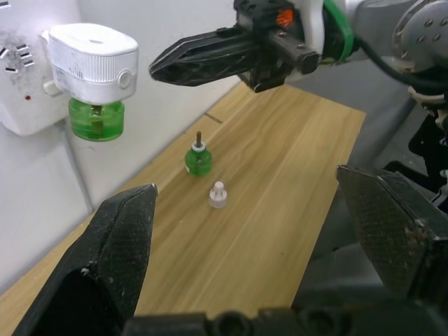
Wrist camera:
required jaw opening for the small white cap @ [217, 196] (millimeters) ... 25
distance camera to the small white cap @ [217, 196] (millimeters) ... 386
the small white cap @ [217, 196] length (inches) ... 1.5
